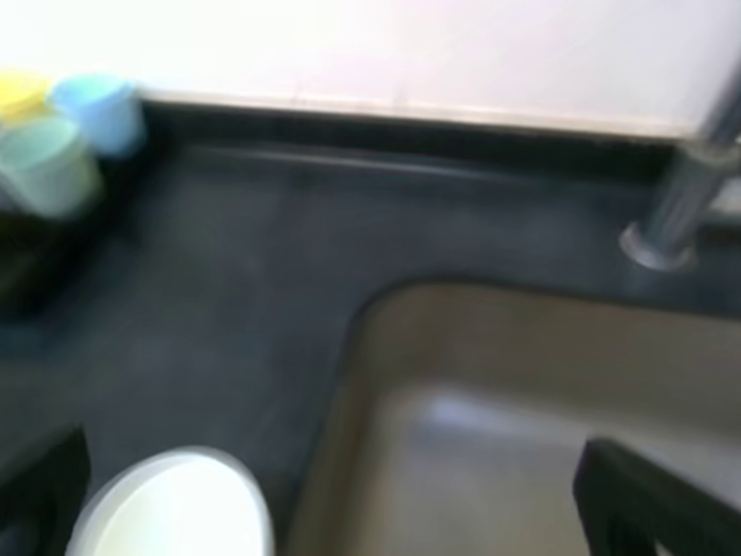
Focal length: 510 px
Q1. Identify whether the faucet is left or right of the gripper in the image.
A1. right

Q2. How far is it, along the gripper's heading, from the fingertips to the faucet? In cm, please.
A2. about 27.1 cm

